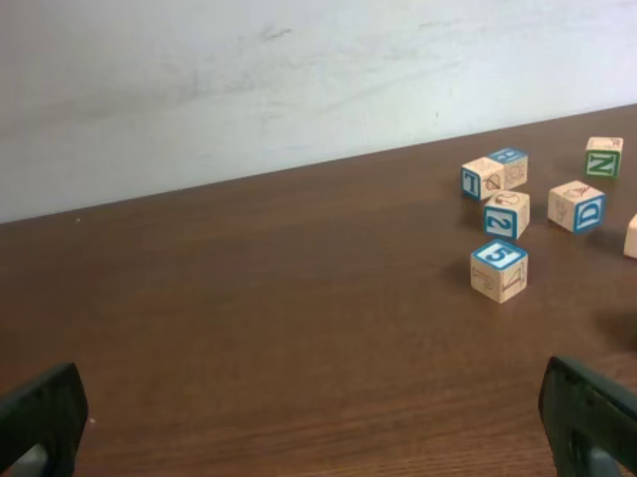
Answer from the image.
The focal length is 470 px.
Before the grasp: does the blue-faced cube @ x=501, y=259 fit within a 3 cm grip aperture?
(A) Yes
(B) No
B
